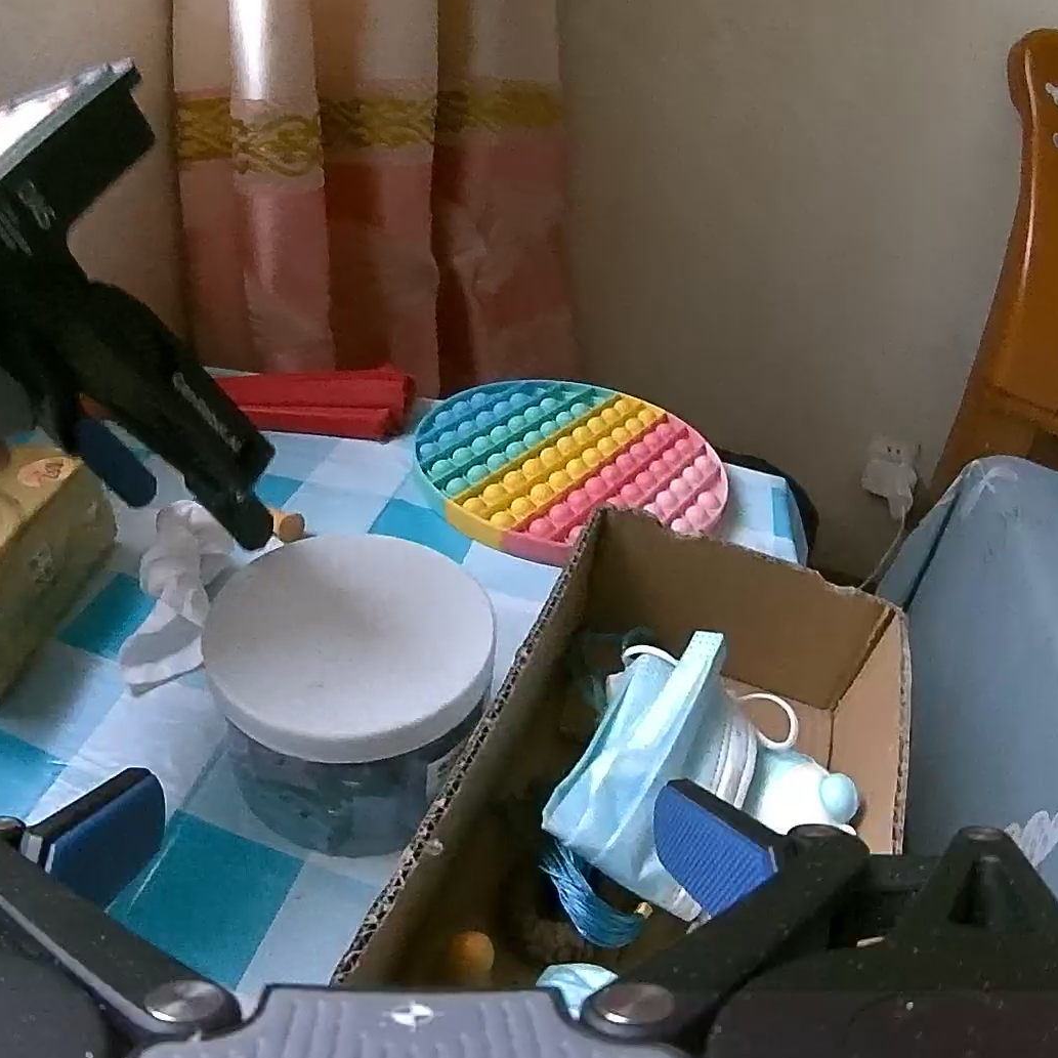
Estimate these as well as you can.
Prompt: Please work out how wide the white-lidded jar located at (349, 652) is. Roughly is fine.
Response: Around 8 cm.

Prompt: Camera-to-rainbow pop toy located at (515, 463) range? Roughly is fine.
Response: Around 44 cm.

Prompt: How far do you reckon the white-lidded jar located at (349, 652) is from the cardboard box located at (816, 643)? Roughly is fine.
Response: Around 19 cm.

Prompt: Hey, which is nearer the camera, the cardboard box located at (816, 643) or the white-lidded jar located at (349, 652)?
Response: The white-lidded jar.

